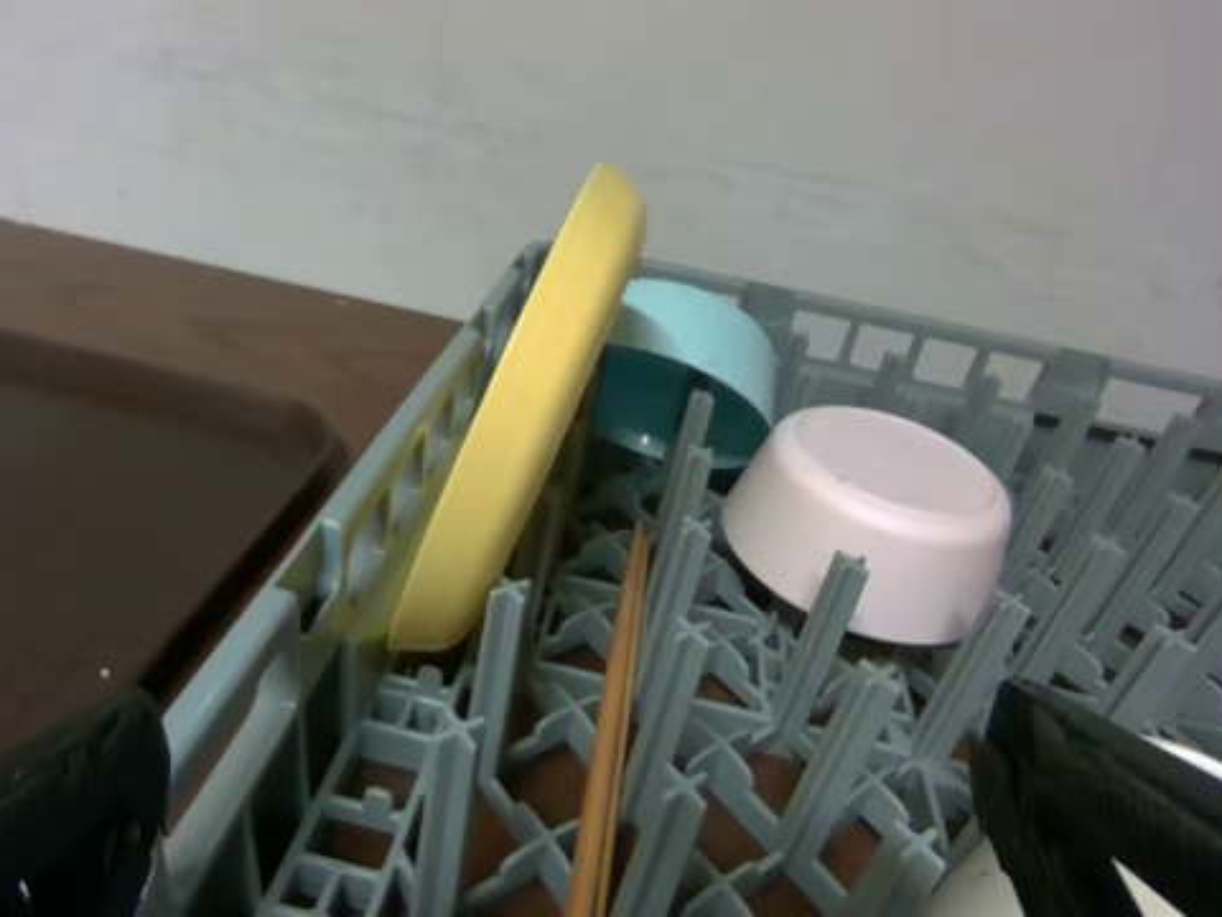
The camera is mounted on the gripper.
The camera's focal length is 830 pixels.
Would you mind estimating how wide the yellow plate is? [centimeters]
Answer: 2.4 cm
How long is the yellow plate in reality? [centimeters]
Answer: 16.1 cm
